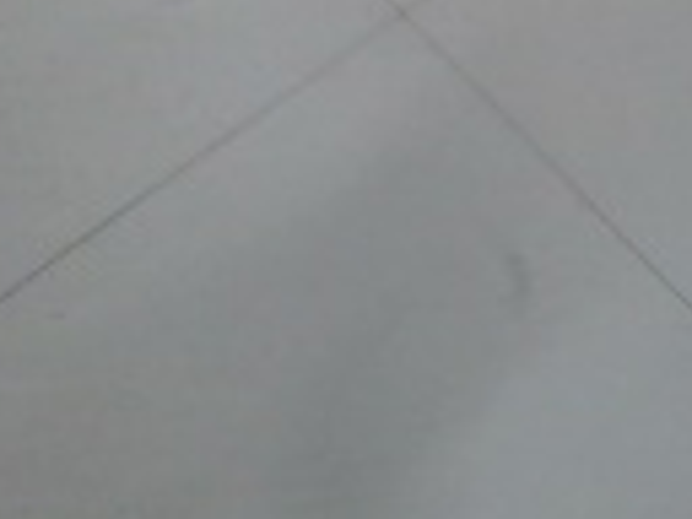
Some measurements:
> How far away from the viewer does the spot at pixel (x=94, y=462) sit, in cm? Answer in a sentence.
Measured from the camera, the spot at pixel (x=94, y=462) is 17.0cm away.
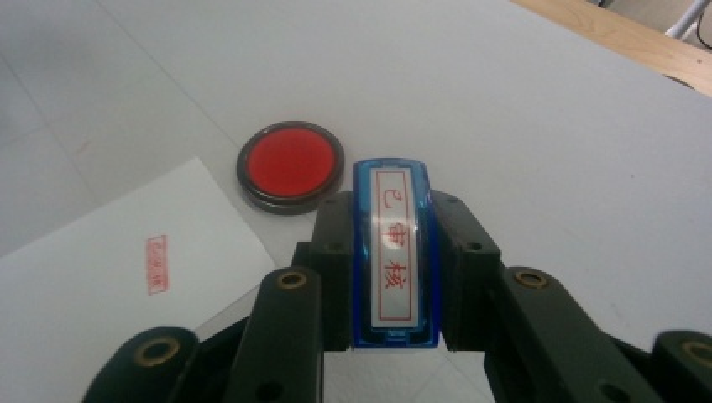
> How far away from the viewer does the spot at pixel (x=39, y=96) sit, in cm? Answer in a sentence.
Measured from the camera, the spot at pixel (x=39, y=96) is 28.4cm away.
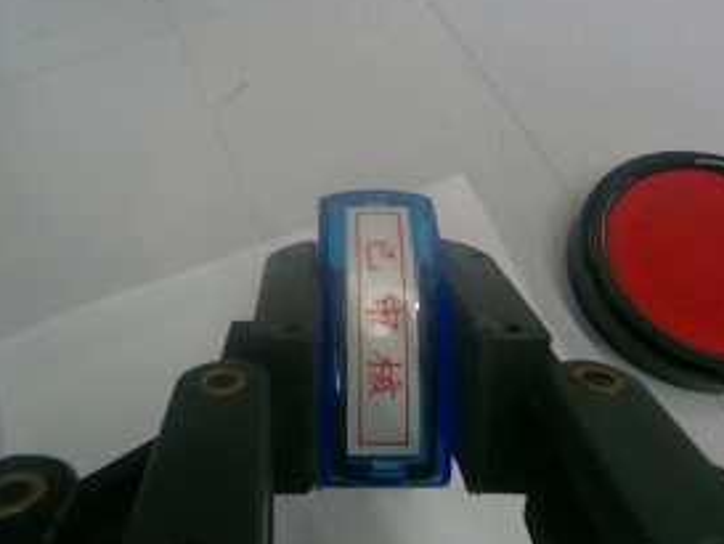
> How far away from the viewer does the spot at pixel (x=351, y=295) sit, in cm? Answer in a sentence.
Measured from the camera, the spot at pixel (x=351, y=295) is 8.8cm away.
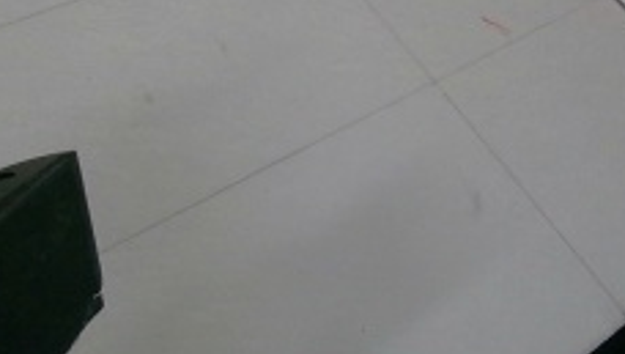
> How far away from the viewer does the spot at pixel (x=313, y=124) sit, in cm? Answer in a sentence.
Measured from the camera, the spot at pixel (x=313, y=124) is 21.0cm away.
